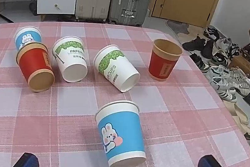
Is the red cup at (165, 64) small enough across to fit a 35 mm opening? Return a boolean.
false

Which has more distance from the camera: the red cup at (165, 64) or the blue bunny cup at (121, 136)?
the red cup

